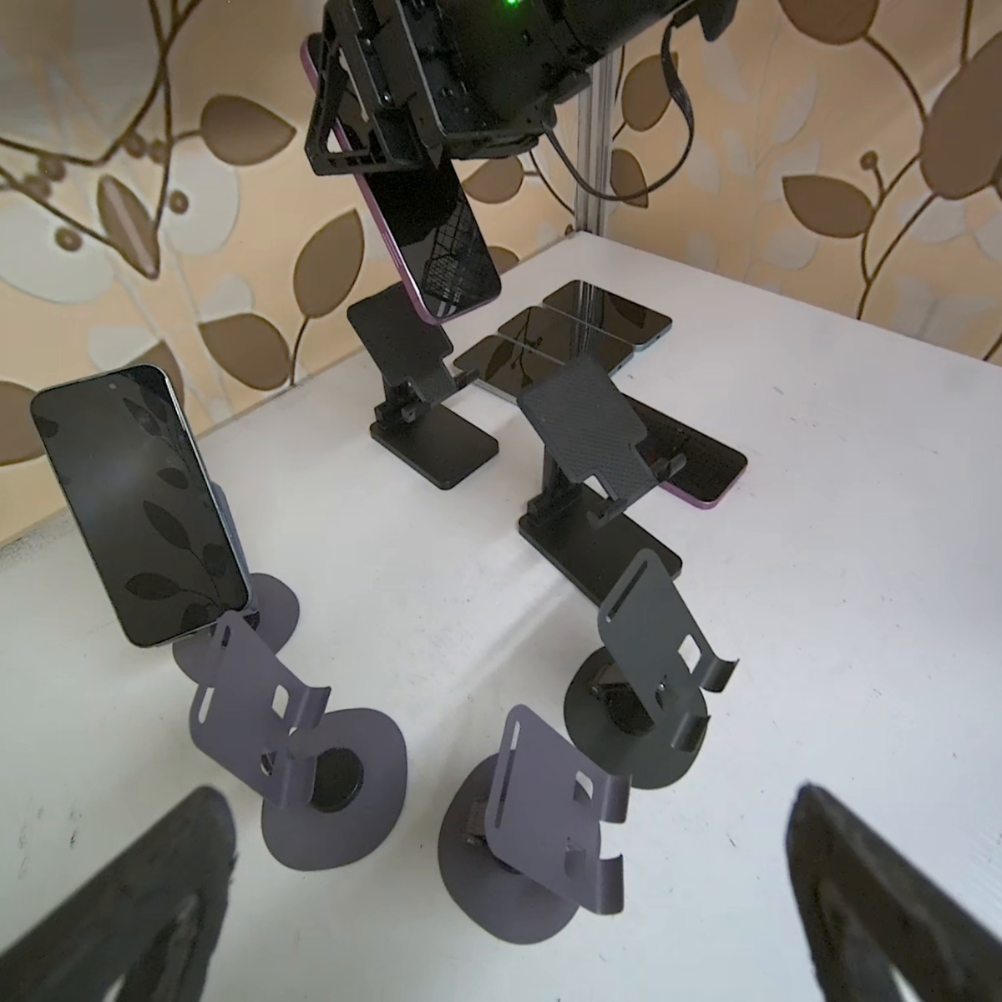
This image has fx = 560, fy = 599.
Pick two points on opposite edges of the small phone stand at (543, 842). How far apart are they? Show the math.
Real span: about 10.4 cm
Edge pixels: (460, 788), (622, 894)
Span in pixels = sqrt((622 - 460)^2 + (894 - 788)^2) = 194 px
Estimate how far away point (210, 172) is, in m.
0.489
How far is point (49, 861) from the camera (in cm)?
30.7
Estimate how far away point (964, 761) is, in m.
0.315
